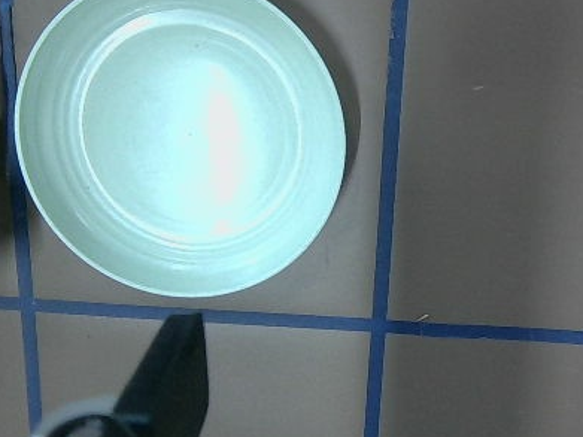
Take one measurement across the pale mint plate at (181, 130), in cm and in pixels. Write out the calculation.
Real span ≈ 19.3 cm
Edges: (15, 133), (343, 133)
Apparent span = 343 - 15 = 328 px
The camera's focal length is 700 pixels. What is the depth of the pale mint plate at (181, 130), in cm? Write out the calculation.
Distance = focal length × real span / apparent span = 700 × 19.3 / 328 = 41.2 cm
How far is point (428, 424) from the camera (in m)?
0.482
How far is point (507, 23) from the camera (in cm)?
41.1
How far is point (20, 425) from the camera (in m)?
0.493
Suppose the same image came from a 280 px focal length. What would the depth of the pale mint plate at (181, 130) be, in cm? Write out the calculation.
Distance = focal length × real span / apparent span = 280 × 19.3 / 328 = 16.5 cm
